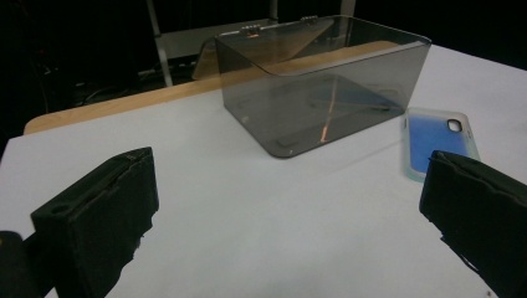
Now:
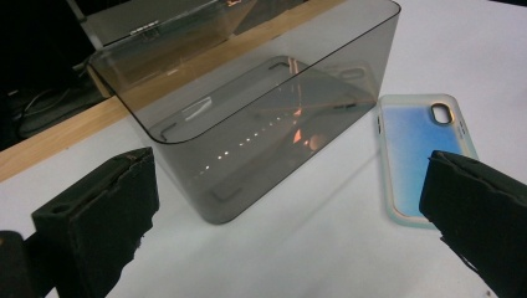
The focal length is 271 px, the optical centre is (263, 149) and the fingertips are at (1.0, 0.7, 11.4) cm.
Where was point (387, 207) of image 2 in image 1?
[405, 169]
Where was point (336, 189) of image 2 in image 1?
[367, 155]
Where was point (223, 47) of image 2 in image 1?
[285, 64]
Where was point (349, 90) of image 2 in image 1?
[385, 101]
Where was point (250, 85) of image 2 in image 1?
[307, 88]
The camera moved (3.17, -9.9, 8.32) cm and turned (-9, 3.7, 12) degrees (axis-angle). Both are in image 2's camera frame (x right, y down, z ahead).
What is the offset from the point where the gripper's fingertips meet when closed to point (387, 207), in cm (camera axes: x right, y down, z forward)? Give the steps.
Match in image 1: (405, 169)
Lens distortion: small
Without the rotation = (405, 169) rotated by (9, -3.7, -12) degrees = (381, 99)
Shift in y = 99 - 207 = -108 px
Pixels from centre = 99 - 149 = -50 px
Depth = (focal length · move down - pixels from centre · move ahead) / shift = (271 · (-9.9) - (-50) · 8.32) / (-108) = (-2682.9 - (-416)) / (-108) = -2266.9 / (-108) = 21.0 cm
Right of the camera = (x - centre x) · depth / focal length = (387 - 263) · 21.0 / 271 = 9.6 cm
Down from the camera = (y - centre y) · depth / focal length = (207 - 149) · 21.0 / 271 = 4.5 cm
From the fingertips = (right, down, depth) - fingertips = (9.6, 4.5, 21.0) - (1.0, 0.7, 11.4) = (8.6, 3.8, 9.6) cm
Between the fingers? no
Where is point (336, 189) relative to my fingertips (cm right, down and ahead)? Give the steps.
Match in image 1: (367, 155)
Lens distortion: small
Without the rotation = (367, 155) rotated by (9, -3.7, -12) degrees = (343, 93)
Shift in y = 93 - 189 = -96 px
Pixels from centre = 93 - 149 = -56 px
Depth = (focal length · move down - pixels from centre · move ahead) / shift = (271 · (-9.9) - (-56) · 8.32) / (-96) = (-2682.9 - (-465.92)) / (-96) = -2216.98 / (-96) = 23.1 cm
Right of the camera = (x - centre x) · depth / focal length = (336 - 263) · 23.1 / 271 = 6.2 cm
Down from the camera = (y - centre y) · depth / focal length = (189 - 149) · 23.1 / 271 = 3.4 cm
From the fingertips = (right, down, depth) - fingertips = (6.2, 3.4, 23.1) - (1.0, 0.7, 11.4) = (5.2, 2.7, 11.7) cm
Between the fingers? no
